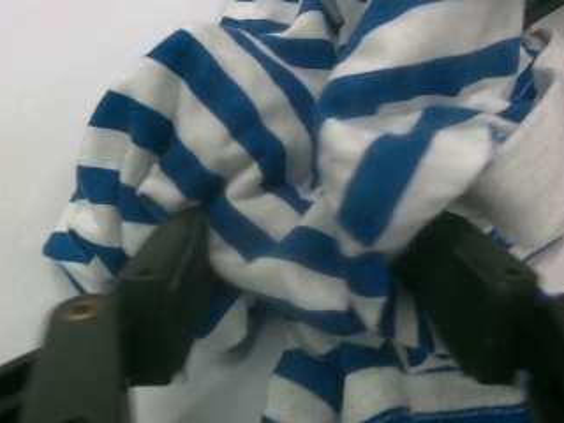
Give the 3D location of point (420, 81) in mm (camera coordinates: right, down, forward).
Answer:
(31, -29, 86)

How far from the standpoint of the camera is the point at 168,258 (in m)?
0.077

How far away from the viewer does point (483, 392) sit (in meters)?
0.085

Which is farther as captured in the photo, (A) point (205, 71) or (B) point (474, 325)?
(A) point (205, 71)

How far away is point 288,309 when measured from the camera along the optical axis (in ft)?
0.290

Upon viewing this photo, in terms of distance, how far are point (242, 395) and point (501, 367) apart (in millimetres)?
65

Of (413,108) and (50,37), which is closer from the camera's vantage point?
(413,108)

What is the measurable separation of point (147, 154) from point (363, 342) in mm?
70

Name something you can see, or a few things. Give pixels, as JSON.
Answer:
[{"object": "striped cloth", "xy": [323, 177]}]

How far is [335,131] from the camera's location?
0.251 feet

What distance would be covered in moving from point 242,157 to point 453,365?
7.0cm

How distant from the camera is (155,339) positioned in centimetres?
6.9

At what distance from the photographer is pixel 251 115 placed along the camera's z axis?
0.310 feet

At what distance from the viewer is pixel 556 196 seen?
0.279 ft

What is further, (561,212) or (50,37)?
(50,37)

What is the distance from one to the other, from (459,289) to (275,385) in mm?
48

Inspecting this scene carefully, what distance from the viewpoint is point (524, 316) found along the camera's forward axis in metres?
0.068

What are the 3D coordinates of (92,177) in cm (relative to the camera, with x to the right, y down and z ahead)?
(-5.0, -0.9, 10.0)
